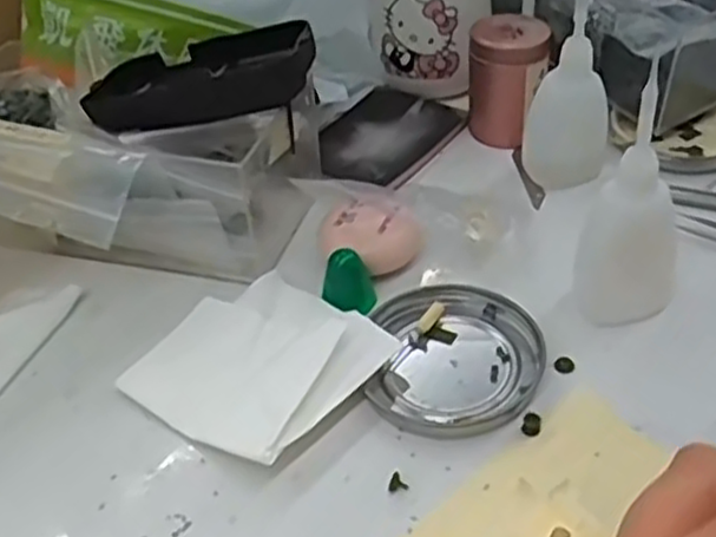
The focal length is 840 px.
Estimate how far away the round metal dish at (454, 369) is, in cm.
35.9
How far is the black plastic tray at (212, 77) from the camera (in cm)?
40.4
